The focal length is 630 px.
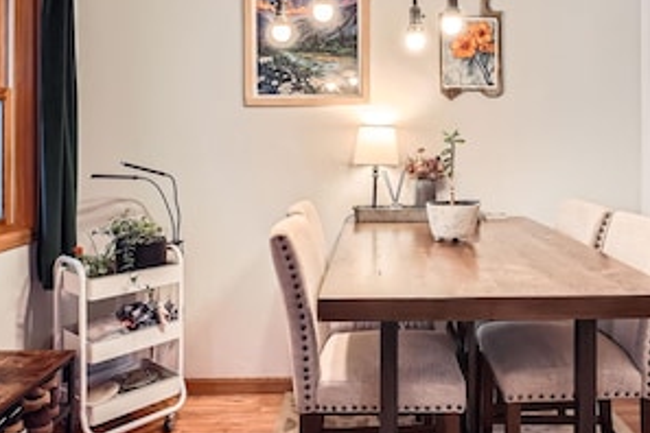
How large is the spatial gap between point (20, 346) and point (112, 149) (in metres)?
1.02

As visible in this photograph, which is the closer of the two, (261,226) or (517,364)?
(517,364)

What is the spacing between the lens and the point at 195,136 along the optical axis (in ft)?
11.1

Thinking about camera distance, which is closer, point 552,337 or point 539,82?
point 552,337

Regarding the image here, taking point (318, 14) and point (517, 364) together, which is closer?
point (517, 364)

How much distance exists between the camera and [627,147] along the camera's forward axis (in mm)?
3193

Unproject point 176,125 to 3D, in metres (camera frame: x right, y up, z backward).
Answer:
(-0.76, 0.49, -3.39)

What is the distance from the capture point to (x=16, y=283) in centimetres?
299

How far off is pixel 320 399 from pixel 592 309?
0.86 metres

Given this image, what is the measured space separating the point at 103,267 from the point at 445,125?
5.81 ft

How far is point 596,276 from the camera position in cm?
175

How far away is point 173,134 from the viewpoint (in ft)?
11.2

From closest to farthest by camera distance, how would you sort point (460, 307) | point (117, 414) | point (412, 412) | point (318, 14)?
point (460, 307), point (412, 412), point (318, 14), point (117, 414)

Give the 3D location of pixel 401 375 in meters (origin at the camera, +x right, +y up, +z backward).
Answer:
(0.25, -0.47, -1.96)

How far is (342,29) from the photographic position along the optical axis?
10.7ft

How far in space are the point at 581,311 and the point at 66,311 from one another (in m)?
2.58

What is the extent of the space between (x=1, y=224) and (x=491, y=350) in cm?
220

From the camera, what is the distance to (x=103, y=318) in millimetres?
3333

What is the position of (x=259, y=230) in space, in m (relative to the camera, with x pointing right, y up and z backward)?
(-0.32, -0.06, -3.42)

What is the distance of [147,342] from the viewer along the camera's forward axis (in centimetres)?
300

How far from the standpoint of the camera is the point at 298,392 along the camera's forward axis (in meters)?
1.98

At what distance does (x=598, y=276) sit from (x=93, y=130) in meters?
2.68

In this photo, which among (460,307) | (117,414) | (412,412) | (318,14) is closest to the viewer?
(460,307)
